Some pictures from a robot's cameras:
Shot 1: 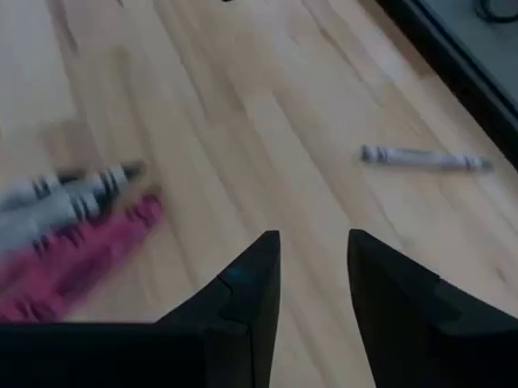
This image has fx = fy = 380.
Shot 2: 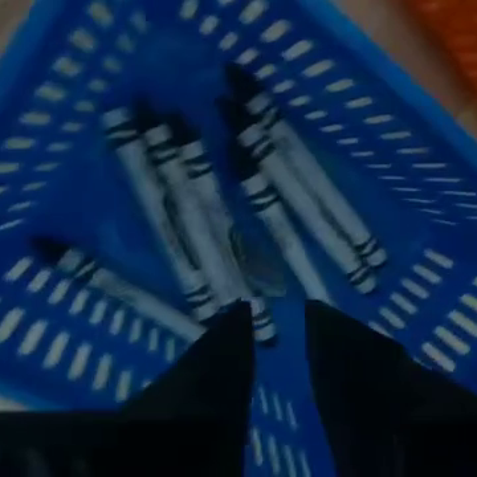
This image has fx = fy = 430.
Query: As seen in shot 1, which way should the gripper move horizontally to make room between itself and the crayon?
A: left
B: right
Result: A
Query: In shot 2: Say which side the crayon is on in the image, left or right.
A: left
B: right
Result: A
